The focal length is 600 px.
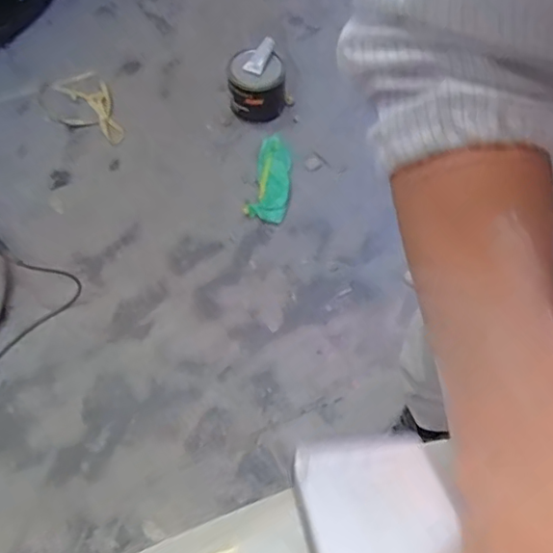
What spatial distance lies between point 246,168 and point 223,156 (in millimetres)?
66

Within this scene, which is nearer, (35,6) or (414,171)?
(414,171)

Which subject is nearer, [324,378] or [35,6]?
[324,378]

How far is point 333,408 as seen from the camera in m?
1.272

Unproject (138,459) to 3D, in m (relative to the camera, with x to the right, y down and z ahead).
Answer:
(-0.264, 0.349, 1.202)

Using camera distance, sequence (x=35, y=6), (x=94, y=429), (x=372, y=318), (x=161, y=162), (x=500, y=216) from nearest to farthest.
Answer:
1. (x=500, y=216)
2. (x=94, y=429)
3. (x=372, y=318)
4. (x=161, y=162)
5. (x=35, y=6)

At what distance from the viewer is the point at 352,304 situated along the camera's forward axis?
4.523ft

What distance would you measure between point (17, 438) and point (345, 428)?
25.62 inches

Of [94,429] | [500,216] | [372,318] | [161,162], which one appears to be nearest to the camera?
[500,216]

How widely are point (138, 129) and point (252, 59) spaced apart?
35.1 cm

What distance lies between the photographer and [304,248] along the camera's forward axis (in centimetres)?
144.5

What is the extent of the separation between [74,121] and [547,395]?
1.591 meters

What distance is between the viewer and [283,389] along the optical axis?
130.3 cm

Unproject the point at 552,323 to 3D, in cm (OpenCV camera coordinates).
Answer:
(11.9, 2.0, 25.4)

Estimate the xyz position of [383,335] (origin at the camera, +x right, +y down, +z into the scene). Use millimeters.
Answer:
(241, 131, 1343)

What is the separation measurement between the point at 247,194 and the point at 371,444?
1.254 meters

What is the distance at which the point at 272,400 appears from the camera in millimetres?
1292

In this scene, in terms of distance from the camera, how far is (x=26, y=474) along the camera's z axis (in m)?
1.197

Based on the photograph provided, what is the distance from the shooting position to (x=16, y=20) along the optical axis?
183.1cm

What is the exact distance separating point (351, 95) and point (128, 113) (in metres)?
0.617

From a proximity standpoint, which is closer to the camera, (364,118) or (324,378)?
(324,378)

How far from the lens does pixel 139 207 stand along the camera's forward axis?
1.489 m

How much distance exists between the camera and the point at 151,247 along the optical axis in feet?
4.733
